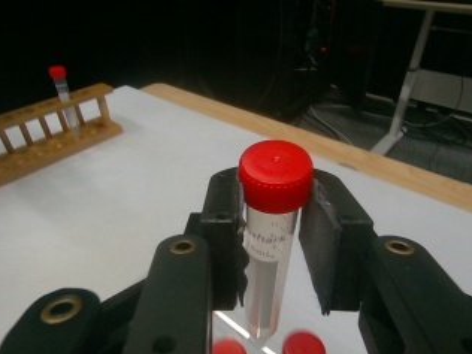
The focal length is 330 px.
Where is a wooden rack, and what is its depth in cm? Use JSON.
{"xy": [50, 145], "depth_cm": 52.8}
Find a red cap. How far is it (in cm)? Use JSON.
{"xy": [265, 188], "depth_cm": 7.9}
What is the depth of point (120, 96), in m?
0.725
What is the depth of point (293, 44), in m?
1.648
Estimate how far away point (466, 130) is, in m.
1.843
